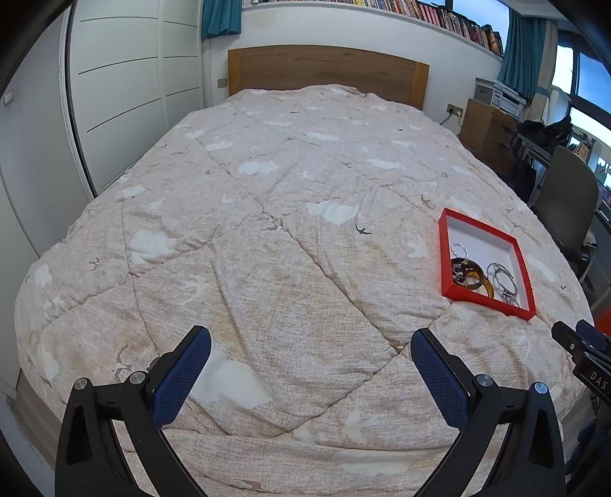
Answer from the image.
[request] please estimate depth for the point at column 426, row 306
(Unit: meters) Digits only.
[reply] 0.301
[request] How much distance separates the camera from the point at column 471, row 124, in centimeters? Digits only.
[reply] 139.9
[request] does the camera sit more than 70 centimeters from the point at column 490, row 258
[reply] no
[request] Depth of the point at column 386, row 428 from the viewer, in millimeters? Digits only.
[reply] 195
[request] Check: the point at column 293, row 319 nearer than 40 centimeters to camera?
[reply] yes
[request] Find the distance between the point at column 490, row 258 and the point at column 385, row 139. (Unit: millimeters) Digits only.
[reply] 669
